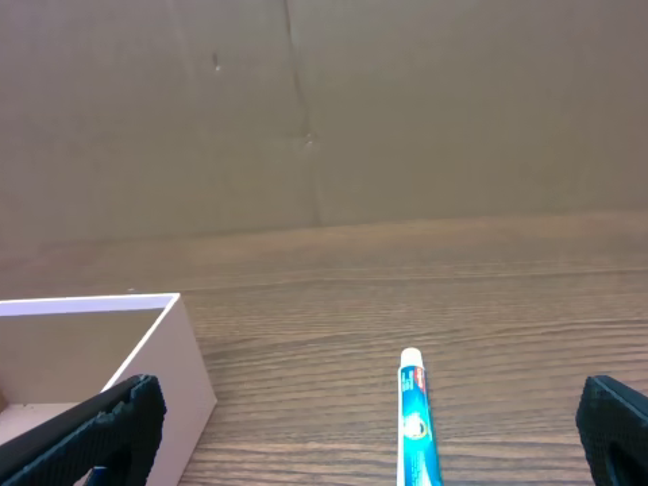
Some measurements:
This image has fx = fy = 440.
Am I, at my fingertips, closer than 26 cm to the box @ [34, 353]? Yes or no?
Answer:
No
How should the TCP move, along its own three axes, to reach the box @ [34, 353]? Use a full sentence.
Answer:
You'd move 26.0 cm to the left, 14.9 cm down and 19.9 cm forward.
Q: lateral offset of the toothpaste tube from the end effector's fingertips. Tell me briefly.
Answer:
About 3.3 cm to the right, I think.
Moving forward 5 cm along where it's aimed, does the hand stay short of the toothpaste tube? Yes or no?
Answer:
Yes
